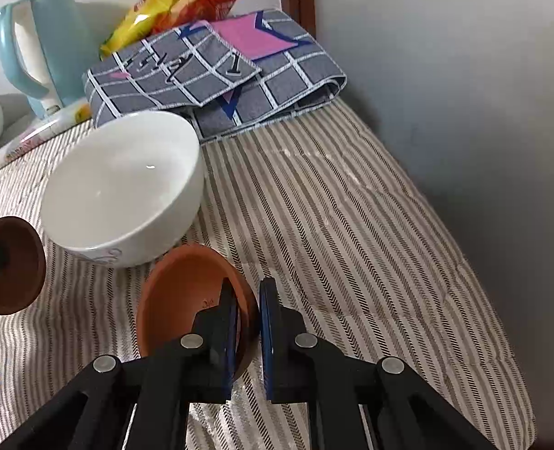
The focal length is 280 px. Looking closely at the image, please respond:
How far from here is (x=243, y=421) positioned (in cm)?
12.6

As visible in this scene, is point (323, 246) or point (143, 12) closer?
point (323, 246)

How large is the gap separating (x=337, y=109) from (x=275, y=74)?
0.238 feet

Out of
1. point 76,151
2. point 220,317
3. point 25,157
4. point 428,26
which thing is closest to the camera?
point 220,317

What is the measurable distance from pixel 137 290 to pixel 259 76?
0.228 m

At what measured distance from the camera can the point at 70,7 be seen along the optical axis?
0.729ft

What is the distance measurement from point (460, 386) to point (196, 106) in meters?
0.300

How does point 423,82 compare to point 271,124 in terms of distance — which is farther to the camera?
point 423,82

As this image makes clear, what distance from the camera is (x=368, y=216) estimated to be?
0.197 m

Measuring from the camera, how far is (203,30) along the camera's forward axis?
253mm

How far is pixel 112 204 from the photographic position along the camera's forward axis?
7.42 inches

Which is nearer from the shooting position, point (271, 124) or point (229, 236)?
point (229, 236)

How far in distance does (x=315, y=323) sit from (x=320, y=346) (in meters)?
0.086

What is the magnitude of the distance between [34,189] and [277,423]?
1.101 feet

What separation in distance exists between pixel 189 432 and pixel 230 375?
0.101 m

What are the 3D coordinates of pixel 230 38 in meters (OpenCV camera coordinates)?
(-0.046, -0.206, 0.258)

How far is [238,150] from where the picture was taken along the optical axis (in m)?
0.238

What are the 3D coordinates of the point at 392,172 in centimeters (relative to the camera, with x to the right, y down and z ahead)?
(9.7, -4.3, 22.0)

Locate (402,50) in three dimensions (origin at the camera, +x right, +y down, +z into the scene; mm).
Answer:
(168, -221, 287)

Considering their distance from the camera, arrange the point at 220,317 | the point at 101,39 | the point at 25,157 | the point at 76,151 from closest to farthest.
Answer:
the point at 220,317
the point at 76,151
the point at 25,157
the point at 101,39

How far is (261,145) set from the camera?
0.242 metres

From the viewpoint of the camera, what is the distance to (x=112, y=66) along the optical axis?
249 mm

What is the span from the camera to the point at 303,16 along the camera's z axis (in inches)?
17.12
